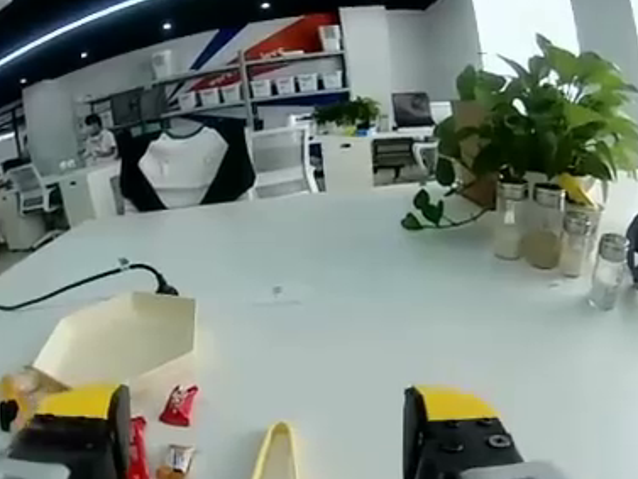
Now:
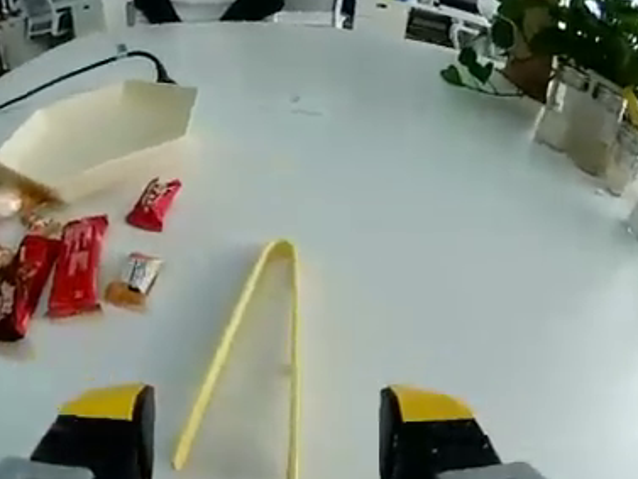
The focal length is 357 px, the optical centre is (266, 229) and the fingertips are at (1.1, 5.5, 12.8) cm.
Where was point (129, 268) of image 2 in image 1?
[170, 456]
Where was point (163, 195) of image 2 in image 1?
[185, 399]
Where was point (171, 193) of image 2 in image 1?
[191, 396]
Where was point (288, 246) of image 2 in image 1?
[285, 425]
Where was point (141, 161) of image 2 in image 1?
[162, 372]
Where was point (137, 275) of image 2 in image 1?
[178, 460]
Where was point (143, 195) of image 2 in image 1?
[169, 400]
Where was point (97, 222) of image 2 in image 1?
[138, 423]
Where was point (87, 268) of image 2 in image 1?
[138, 458]
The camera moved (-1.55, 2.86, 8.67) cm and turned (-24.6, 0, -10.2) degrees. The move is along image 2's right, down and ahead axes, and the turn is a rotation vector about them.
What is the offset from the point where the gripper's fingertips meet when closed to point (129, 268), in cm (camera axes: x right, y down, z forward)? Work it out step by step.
In image 1: (170, 456)
Lens distortion: too large to triangulate
Estimated depth ≈ 19.7 cm
Right of the camera ≈ -8.0 cm
Down from the camera ≈ 2.3 cm
From the fingertips = (right, down, depth) - fingertips = (-8.0, 2.3, 19.7) - (1.1, 5.5, 12.8) = (-9.1, -3.2, 6.9) cm
If I closed now, would that point be between the fingertips? no
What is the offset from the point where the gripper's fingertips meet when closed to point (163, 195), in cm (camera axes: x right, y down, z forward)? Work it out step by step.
In image 1: (185, 399)
Lens distortion: too large to triangulate
Estimated depth ≈ 24.4 cm
Right of the camera ≈ -7.3 cm
Down from the camera ≈ -2.4 cm
From the fingertips = (right, down, depth) - fingertips = (-7.3, -2.4, 24.4) - (1.1, 5.5, 12.8) = (-8.4, -7.9, 11.6) cm
If I closed now, would that point be between the fingertips? no
